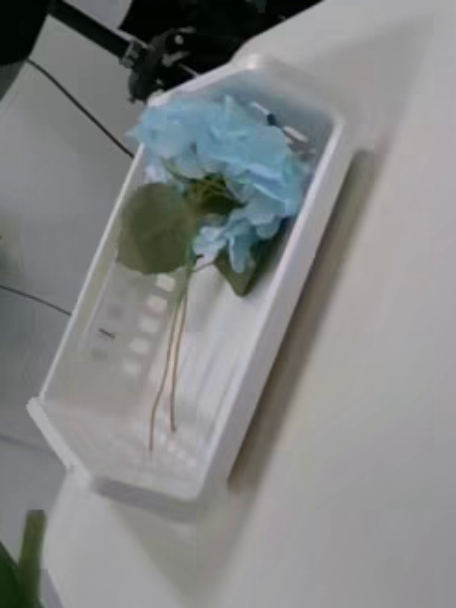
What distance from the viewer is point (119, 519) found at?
75.1 centimetres

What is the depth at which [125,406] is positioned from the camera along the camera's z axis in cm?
78.8

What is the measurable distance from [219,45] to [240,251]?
60.8 centimetres

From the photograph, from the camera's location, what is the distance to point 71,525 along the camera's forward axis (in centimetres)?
86.2

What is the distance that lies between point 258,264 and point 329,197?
0.110m

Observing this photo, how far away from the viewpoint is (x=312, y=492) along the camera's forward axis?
51.1 cm

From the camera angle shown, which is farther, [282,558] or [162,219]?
[162,219]

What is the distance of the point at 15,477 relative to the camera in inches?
89.41

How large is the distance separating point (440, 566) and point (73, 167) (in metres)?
2.001

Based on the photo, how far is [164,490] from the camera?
563 mm

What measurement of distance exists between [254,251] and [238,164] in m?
0.102

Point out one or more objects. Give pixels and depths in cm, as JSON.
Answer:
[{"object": "blue flower", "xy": [219, 165], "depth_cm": 60.0}]

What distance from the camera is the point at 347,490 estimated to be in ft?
1.578

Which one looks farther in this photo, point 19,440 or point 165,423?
point 19,440

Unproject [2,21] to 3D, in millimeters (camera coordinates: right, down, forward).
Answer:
(-39, -49, 120)

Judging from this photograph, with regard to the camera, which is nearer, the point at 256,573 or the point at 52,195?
the point at 256,573

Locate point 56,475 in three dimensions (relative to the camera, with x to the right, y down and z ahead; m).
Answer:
(-0.555, 0.553, 2.336)

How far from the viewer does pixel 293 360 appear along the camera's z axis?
58.8 cm
